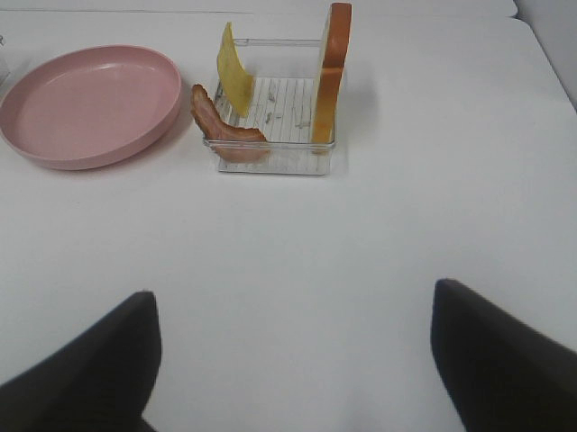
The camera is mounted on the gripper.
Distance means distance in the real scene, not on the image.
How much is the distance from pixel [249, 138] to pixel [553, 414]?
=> 407 millimetres
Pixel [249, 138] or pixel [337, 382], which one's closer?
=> pixel [337, 382]
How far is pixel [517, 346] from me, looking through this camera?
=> 85 millimetres
